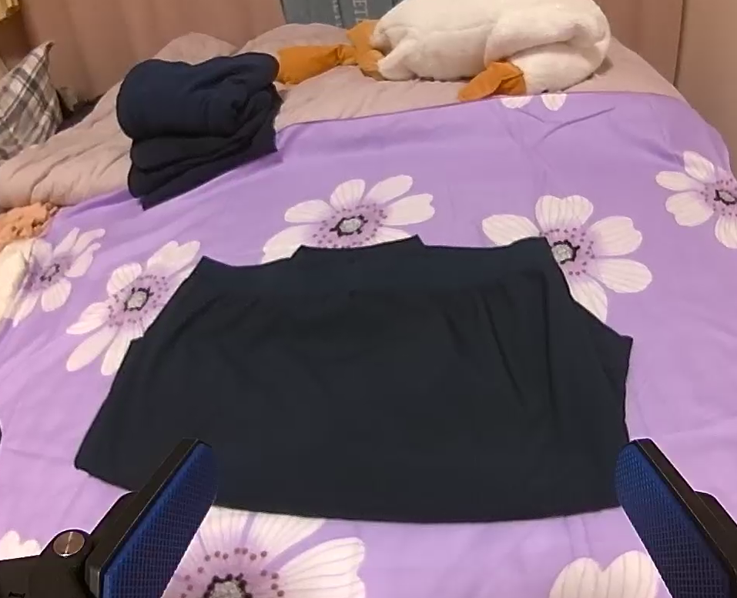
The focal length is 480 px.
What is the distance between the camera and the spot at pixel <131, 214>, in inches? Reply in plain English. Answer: The distance between the lens and the spot at pixel <131, 214> is 32.5 inches.
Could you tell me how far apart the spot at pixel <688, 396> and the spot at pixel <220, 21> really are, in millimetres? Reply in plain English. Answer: The Euclidean distance from the spot at pixel <688, 396> to the spot at pixel <220, 21> measures 1602 millimetres.
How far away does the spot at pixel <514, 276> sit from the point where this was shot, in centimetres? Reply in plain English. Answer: From the viewpoint of this photo, the spot at pixel <514, 276> is 49.4 centimetres away.
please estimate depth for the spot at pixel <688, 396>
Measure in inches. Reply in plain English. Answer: In this image, the depth of the spot at pixel <688, 396> is roughly 14.9 inches.
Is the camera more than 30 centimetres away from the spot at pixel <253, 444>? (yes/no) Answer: Yes.
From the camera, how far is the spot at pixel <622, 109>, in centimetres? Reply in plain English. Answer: The spot at pixel <622, 109> lies at roughly 71.3 centimetres from the camera.
